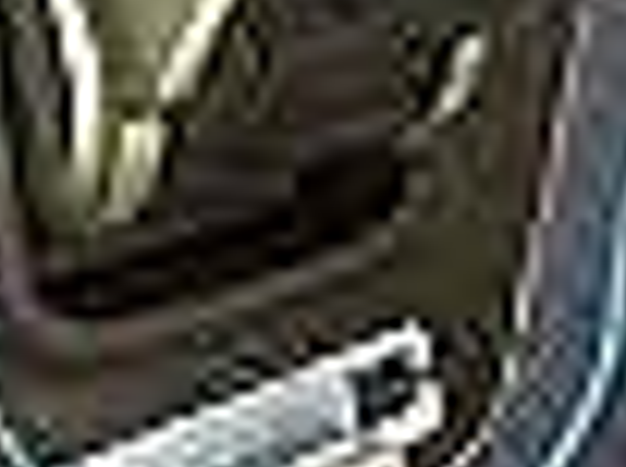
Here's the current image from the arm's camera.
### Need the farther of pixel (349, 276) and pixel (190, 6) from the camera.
pixel (349, 276)

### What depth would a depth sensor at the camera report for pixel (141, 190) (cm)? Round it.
36

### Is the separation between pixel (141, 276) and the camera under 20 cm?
no

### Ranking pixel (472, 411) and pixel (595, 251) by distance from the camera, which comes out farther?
pixel (595, 251)

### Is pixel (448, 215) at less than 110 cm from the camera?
yes

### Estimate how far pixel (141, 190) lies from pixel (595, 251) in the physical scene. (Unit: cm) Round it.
92

